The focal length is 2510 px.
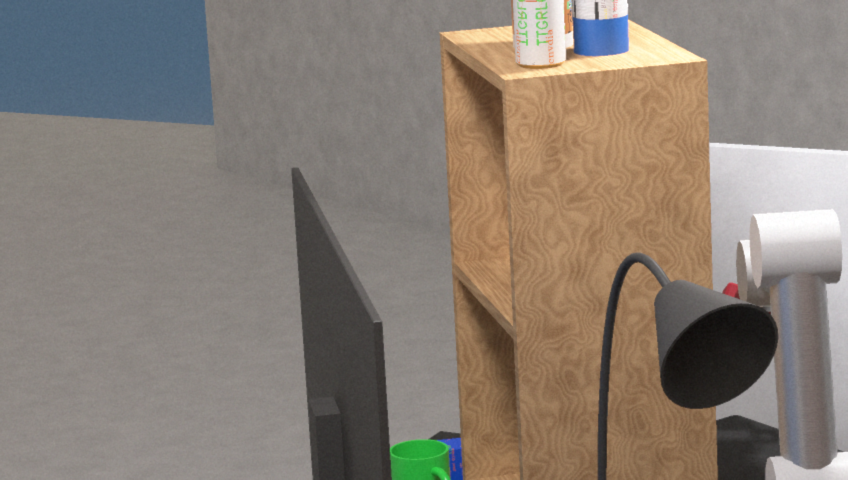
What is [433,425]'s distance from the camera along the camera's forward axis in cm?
540.4

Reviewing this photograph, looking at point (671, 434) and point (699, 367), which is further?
point (671, 434)

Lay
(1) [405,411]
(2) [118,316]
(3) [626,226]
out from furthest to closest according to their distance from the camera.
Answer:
(2) [118,316], (1) [405,411], (3) [626,226]

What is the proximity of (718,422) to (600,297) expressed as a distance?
588mm

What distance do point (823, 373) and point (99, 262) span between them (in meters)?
4.46

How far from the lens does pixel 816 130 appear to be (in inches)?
226.41

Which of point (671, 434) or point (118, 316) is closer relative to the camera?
point (671, 434)

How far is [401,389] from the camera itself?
18.557 feet

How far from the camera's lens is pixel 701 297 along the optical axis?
221.7cm

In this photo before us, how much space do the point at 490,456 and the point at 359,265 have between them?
371.0cm

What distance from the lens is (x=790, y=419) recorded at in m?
2.61

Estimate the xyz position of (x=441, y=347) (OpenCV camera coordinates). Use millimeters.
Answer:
(42, 255, 5949)

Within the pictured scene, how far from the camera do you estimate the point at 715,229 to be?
333.0 cm

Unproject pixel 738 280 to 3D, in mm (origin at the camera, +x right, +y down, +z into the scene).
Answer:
(364, 47, 2907)

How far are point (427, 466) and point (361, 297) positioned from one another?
2.291 ft

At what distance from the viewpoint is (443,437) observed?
320.6cm

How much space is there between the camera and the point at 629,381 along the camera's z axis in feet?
8.87

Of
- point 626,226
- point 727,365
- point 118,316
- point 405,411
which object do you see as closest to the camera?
point 727,365

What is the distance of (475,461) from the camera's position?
3002 millimetres

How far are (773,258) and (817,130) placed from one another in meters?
3.21

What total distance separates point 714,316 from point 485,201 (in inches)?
26.97

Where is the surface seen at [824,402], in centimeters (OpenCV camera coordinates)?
(41.6, 16.9, 260.6)

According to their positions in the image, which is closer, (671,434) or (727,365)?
(727,365)
